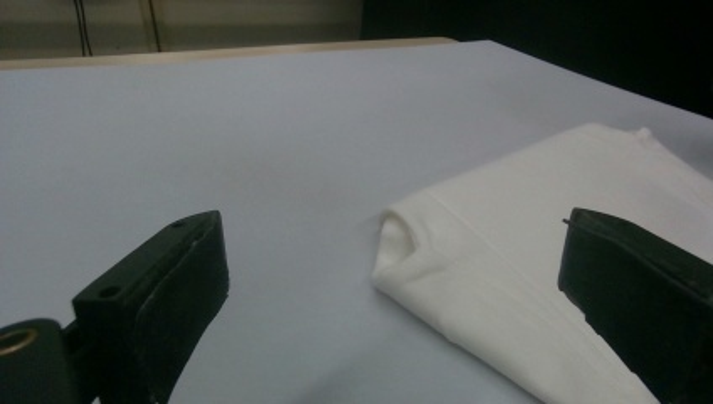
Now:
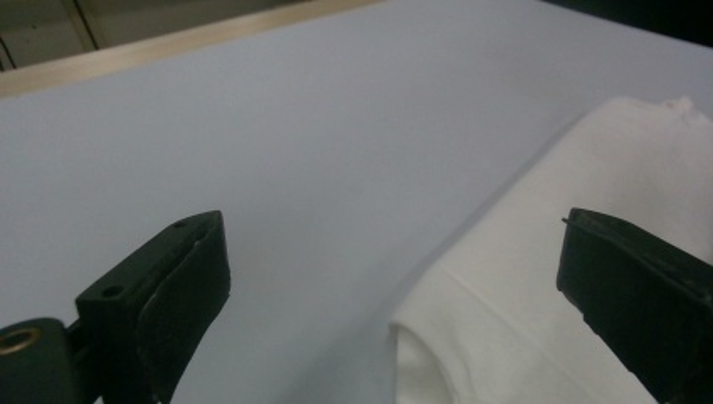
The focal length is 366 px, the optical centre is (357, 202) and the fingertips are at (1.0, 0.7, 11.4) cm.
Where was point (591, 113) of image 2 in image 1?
[565, 129]
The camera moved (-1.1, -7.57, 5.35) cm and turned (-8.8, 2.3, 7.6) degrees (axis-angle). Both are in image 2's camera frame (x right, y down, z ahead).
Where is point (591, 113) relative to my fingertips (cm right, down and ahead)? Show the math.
In image 1: (565, 129)
Lens distortion: small
Corrected for the turn = (565, 129) rotated by (8.8, -2.3, -7.6) degrees = (540, 43)
Parallax in y = 43 - 113 = -70 px
Pixels from centre = 43 - 202 = -159 px
Depth = (focal length * move down - pixels from centre * move ahead) / parallax = (366 * (-7.57) - (-159) * 5.35) / (-70) = (-2770.62 - (-850.65)) / (-70) = -1919.97 / (-70) = 27.4 cm
Right of the camera: about 17.7 cm
Down from the camera: about -6.7 cm
Offset = (right, down, depth) - fingertips = (17.7, -6.7, 27.4) - (1.0, 0.7, 11.4) = (16.7, -7.4, 16.0) cm
Between the fingers? no
